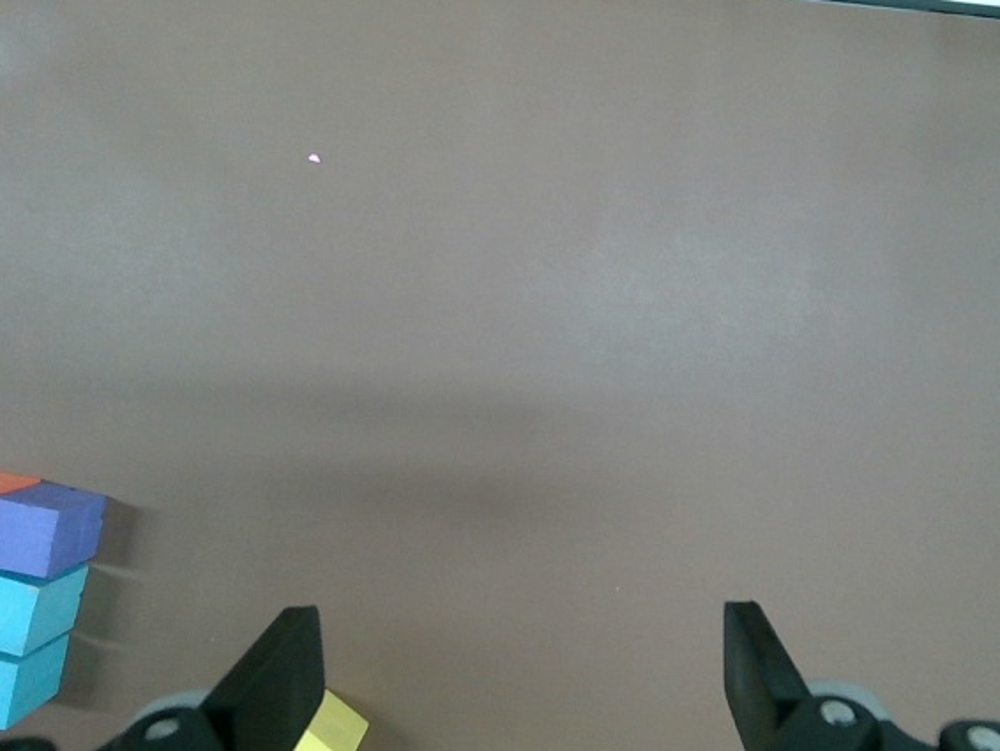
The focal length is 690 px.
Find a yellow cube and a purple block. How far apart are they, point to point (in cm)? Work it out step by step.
Yellow cube: pixel (327, 744), depth ≈ 57.4 cm
Purple block: pixel (48, 520), depth ≈ 57.0 cm
Gap across the image ≈ 30.2 cm
Depth gap = 57.4 - 57.0 = 0.4 cm
Distance = √(gap across the image² + depth gap²) = √(30.2² + 0.4²) = 30.2 cm
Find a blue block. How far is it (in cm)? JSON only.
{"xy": [37, 606], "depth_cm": 57.3}
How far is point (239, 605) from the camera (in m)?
0.630
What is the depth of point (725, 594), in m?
0.623
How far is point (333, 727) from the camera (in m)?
0.596
